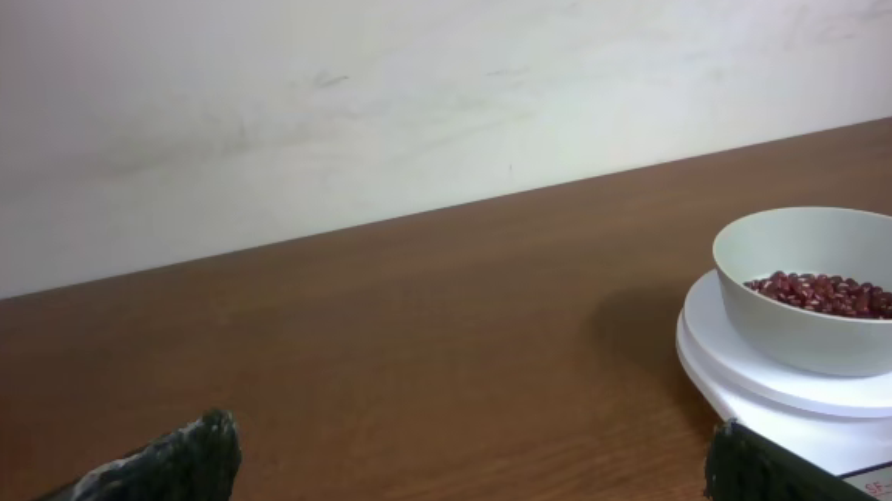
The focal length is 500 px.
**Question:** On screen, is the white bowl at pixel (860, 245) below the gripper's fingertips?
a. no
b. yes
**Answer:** a

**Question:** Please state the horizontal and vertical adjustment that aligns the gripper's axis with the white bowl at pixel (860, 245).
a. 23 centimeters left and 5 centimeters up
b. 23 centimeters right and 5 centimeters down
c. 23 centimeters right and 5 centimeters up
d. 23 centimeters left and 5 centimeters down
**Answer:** b

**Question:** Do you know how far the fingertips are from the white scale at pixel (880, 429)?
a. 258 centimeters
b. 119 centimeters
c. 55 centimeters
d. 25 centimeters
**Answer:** d

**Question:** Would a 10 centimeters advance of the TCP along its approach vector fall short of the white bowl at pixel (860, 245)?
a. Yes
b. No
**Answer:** a

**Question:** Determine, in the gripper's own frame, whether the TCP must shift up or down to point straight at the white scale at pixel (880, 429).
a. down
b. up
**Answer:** a

